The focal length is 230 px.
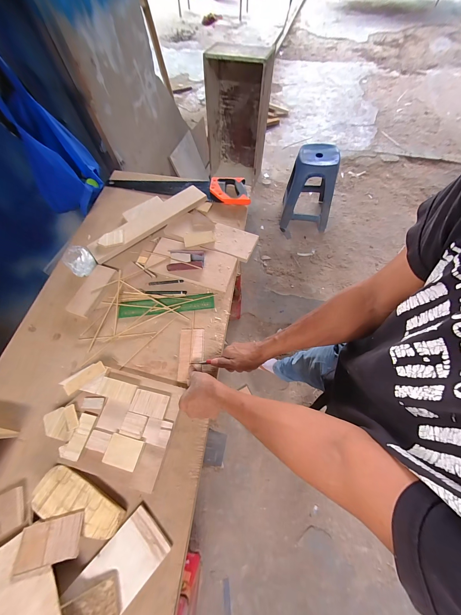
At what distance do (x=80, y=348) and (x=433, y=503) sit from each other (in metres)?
0.652

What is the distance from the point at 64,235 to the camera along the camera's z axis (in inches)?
37.14

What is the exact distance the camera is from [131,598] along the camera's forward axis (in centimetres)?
36.8

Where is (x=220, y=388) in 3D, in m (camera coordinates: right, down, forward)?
(-0.018, 0.145, 0.409)

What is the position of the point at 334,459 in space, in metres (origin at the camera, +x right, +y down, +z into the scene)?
(0.110, 0.161, 0.242)

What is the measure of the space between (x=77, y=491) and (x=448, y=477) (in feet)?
1.823

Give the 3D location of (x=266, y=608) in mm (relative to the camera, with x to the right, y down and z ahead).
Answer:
(140, 1155, 875)

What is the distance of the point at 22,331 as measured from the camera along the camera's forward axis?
574 mm

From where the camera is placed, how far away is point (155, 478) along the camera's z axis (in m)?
0.436

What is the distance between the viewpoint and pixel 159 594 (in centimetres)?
37.6

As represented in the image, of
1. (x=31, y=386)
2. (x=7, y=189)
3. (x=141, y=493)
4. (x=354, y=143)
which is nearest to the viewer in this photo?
(x=141, y=493)

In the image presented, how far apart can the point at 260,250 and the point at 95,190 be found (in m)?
1.165

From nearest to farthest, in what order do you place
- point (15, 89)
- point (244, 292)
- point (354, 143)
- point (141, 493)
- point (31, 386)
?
point (141, 493)
point (31, 386)
point (15, 89)
point (244, 292)
point (354, 143)

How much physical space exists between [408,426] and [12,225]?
47.05 inches

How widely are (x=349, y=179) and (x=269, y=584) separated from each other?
267.3 cm

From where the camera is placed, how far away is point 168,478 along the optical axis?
44.9cm

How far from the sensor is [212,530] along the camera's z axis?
0.980 metres

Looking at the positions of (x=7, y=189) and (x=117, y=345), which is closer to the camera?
(x=117, y=345)

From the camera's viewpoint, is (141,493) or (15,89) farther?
(15,89)

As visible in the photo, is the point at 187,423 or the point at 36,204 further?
the point at 36,204

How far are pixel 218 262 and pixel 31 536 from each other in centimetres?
65.6

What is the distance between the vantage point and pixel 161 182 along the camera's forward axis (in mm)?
830

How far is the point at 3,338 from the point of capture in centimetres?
81.5
